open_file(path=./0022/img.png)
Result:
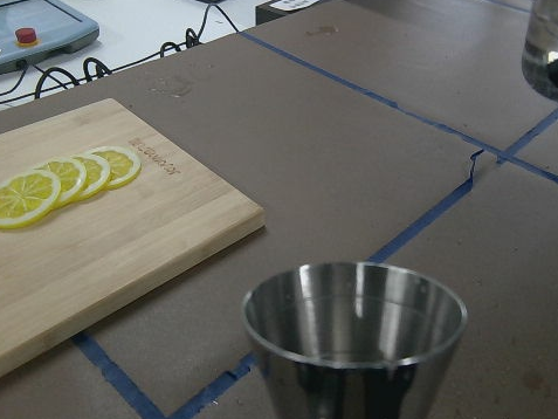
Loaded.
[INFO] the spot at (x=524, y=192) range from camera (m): 0.472
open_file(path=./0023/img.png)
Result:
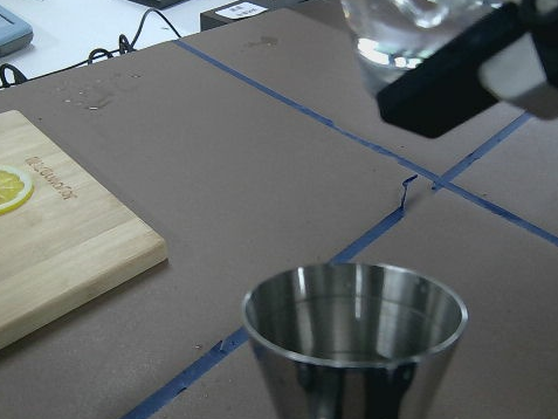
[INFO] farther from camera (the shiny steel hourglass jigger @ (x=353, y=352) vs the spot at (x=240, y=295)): spot at (x=240, y=295)
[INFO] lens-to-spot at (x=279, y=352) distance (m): 0.103
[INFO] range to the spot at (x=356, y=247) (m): 0.414
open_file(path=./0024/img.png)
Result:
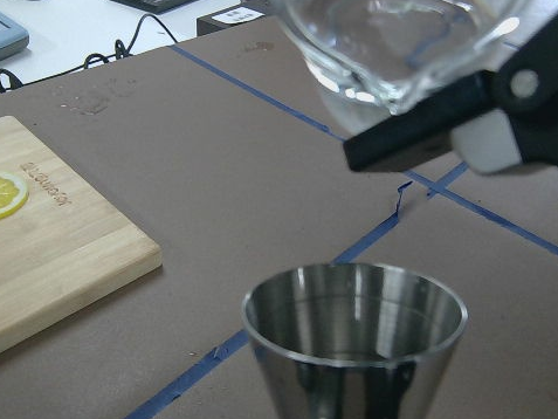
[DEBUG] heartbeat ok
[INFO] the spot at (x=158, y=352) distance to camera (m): 0.338
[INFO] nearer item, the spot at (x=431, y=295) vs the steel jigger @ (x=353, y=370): steel jigger @ (x=353, y=370)
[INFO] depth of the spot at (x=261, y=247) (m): 0.415
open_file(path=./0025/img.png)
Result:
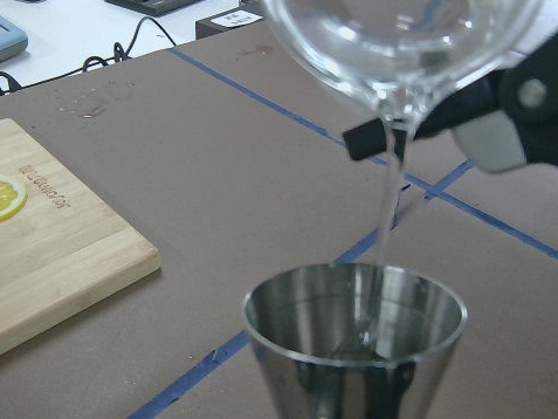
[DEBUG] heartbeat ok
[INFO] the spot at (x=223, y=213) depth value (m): 0.449
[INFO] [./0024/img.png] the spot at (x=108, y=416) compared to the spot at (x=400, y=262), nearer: spot at (x=108, y=416)
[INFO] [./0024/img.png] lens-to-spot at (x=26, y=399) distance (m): 0.309
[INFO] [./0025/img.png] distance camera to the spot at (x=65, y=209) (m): 0.413
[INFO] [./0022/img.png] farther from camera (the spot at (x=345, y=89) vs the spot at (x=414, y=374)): spot at (x=345, y=89)
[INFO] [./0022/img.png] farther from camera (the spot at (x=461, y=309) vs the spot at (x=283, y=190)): spot at (x=283, y=190)
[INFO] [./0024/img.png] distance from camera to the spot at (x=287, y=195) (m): 0.469
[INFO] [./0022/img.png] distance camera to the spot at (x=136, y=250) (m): 0.390
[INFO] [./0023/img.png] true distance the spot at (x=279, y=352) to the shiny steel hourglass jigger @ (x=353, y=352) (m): 0.051
